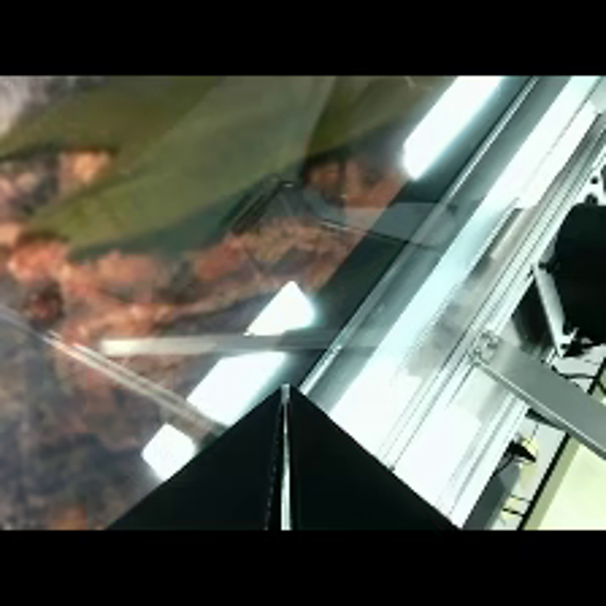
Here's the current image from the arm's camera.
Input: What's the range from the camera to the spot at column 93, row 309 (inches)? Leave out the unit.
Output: 13.9
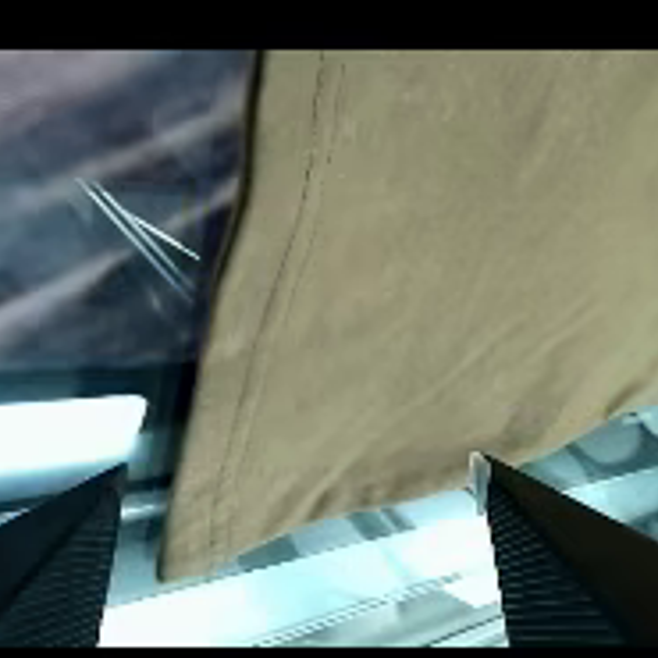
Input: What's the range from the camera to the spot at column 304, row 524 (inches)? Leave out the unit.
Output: 11.1
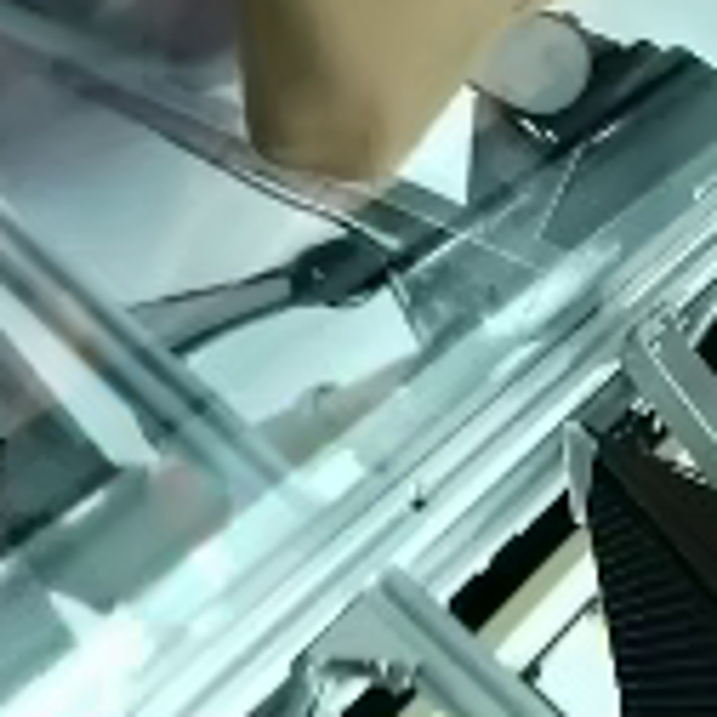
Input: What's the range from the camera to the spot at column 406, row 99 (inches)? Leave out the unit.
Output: 11.9
